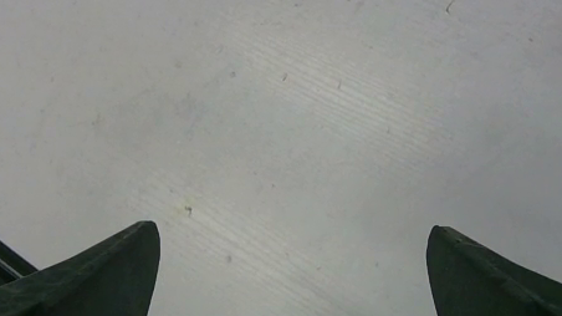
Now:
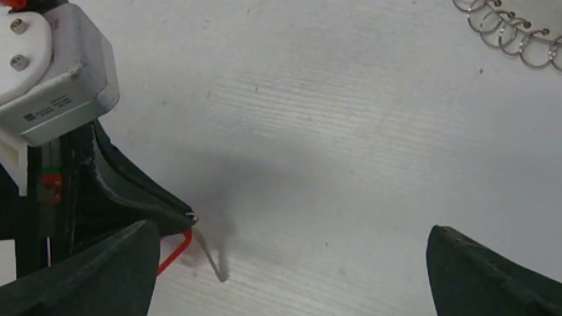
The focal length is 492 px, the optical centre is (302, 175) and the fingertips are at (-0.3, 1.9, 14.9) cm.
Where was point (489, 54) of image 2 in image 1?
out of view
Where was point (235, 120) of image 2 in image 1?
[308, 112]
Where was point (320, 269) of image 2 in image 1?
[357, 284]
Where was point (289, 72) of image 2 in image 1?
[378, 77]
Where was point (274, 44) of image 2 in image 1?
[369, 42]
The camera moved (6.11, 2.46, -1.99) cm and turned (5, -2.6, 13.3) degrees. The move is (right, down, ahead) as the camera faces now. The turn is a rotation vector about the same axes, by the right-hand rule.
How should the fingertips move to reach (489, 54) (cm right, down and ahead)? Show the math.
Same point in image 1: out of view, so can't triangulate
Depth by eye ≈ 30.7 cm
Right of the camera = (x - centre x) * depth / focal length = (489 - 302) * 30.7 / 492 = 11.7 cm
Down from the camera = (y - centre y) * depth / focal length = (54 - 175) * 30.7 / 492 = -7.6 cm
From the fingertips = (right, down, depth) - fingertips = (11.7, -7.6, 30.7) - (-0.3, 1.9, 14.9) = (12.0, -9.5, 15.8) cm
Would the fingertips close on that exact spot? no
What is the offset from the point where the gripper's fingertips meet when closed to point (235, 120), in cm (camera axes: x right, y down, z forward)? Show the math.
Same point in image 1: (308, 112)
Lens distortion: small
Corrected for the turn = (308, 112) rotated by (-5, 2.6, -13.3) degrees = (320, 153)
Parallax in x = 320 - 235 = 85 px
Pixels from centre = 320 - 302 = 18 px
Depth = (focal length * move right - pixels from centre * move ahead) / parallax = (492 * 6.11 - 18 * (-1.99)) / 85 = (3006.12 - (-35.82)) / 85 = 3041.94 / 85 = 35.8 cm
Right of the camera = (x - centre x) * depth / focal length = (235 - 302) * 35.8 / 492 = -4.9 cm
Down from the camera = (y - centre y) * depth / focal length = (120 - 175) * 35.8 / 492 = -4.0 cm
From the fingertips = (right, down, depth) - fingertips = (-4.9, -4.0, 35.8) - (-0.3, 1.9, 14.9) = (-4.6, -5.9, 20.9) cm
Would the fingertips close on that exact spot? no
